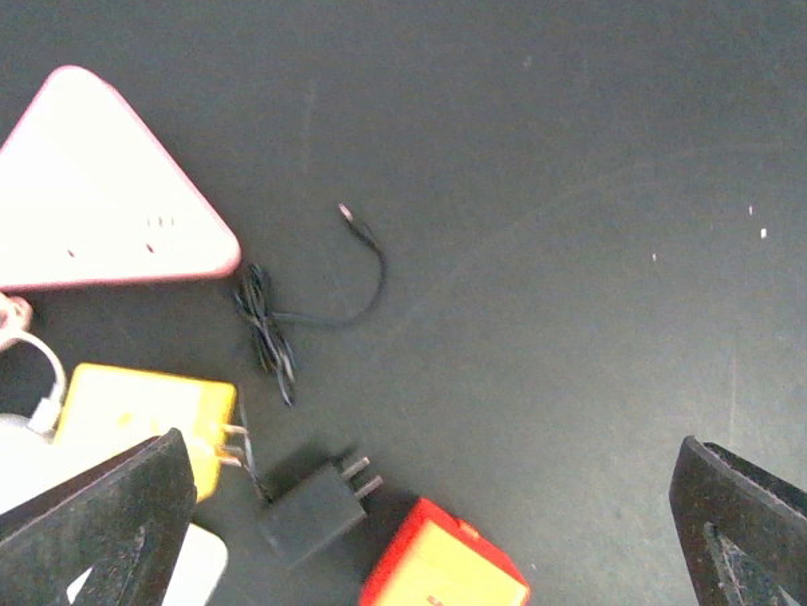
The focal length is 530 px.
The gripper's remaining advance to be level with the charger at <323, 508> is 5 in.
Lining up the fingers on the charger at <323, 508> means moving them 2 in left and 6 in down.
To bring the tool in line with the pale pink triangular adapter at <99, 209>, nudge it left.
